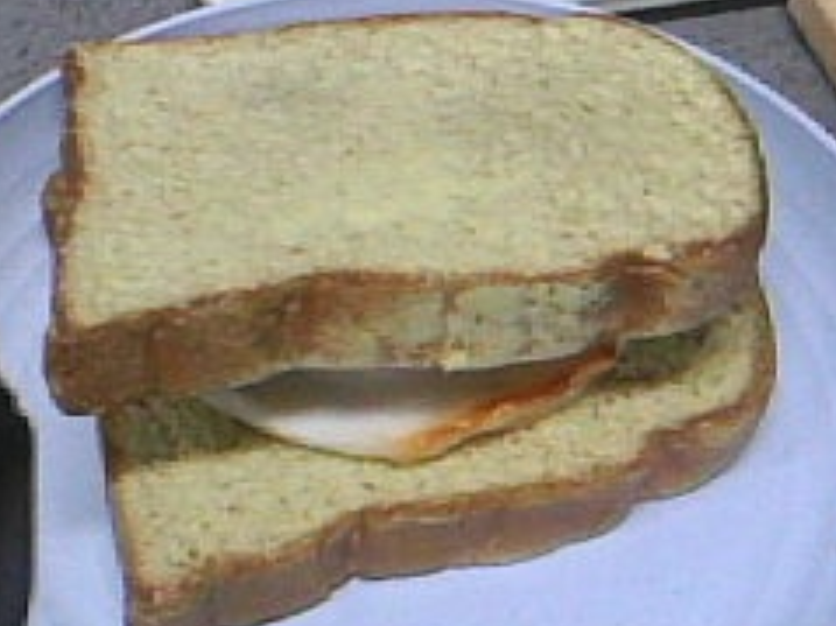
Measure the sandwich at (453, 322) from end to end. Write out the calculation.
Real size ≈ 13.4 cm
Edge pixels: (45, 360), (759, 295)
Apparent size = √((759 − 45)² + (360 − 295)²) = 717 px
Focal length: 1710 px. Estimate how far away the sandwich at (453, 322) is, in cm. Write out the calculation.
Distance = focal length × real size / apparent size = 1710 × 13.4 / 717 = 32.0 cm
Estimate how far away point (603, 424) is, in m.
0.334
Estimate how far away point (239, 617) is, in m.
0.315
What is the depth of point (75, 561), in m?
0.324
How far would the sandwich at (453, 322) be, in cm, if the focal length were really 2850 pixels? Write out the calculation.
Distance = focal length × real size / apparent size = 2850 × 13.4 / 717 = 53.3 cm
